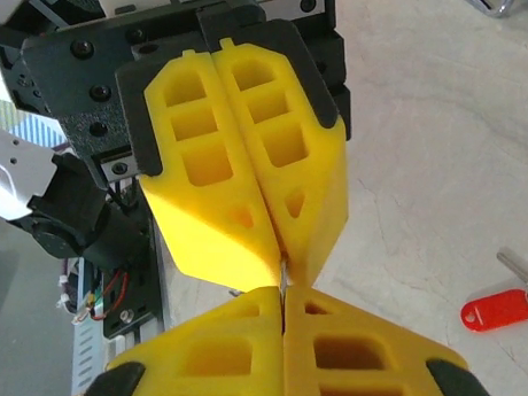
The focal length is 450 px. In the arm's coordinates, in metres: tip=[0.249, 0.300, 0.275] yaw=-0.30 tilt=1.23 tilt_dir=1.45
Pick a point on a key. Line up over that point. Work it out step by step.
Key: at (494, 311)
Spot straight below the gripper: below the image
Error right in the image ≈ 0.037 m
Error up in the image ≈ 0.084 m
Image right, in the arm's axes = (cos(yaw), sin(yaw)) = (cos(-0.30), sin(-0.30)) = (0.955, -0.296)
Image up, in the arm's axes = (-sin(yaw), cos(yaw)) = (0.296, 0.955)
Move = error right × image right + error up × image up = 0.037 × (0.955, -0.296) + 0.084 × (0.296, 0.955) = (0.060, 0.069) m
Goal = tip + move = (0.249, 0.300) + (0.060, 0.069) = (0.309, 0.369) m
Distance to move = √(0.060² + 0.069²) = 0.091 m
Lined up before moving (within 0.02 m)? 0.091 ≥ 0.02, so no
